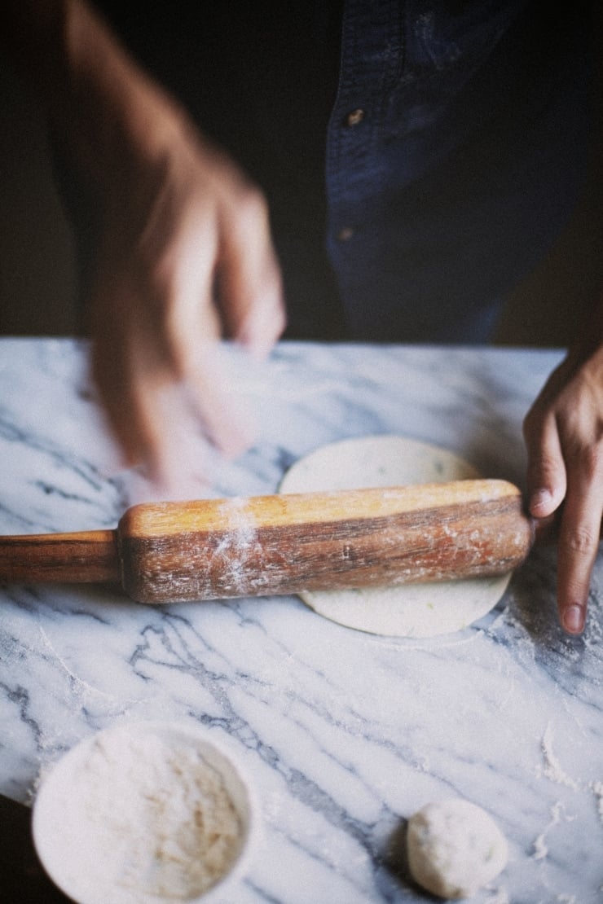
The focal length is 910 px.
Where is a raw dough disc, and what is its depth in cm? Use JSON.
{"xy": [406, 597], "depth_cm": 49.0}
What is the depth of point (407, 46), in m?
0.493
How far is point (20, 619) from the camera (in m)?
0.470
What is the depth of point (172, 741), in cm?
39.7
